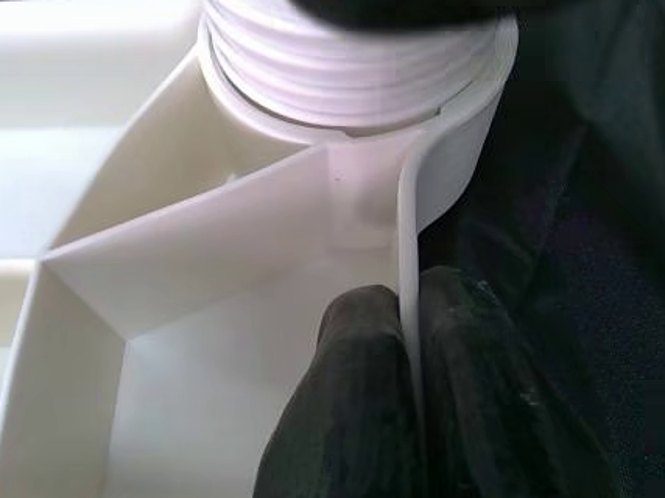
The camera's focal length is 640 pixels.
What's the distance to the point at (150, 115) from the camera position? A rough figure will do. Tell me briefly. 14 cm from the camera.
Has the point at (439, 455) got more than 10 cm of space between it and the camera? no
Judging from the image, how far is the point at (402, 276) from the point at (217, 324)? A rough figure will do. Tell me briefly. Straight line: 7 cm.
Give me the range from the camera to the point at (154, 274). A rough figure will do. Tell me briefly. 13 cm, roughly.
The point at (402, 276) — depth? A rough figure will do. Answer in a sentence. I'd say 9 cm.
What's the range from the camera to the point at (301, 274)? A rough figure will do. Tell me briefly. About 14 cm.
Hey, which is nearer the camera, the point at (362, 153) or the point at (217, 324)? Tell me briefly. Should be the point at (362, 153).
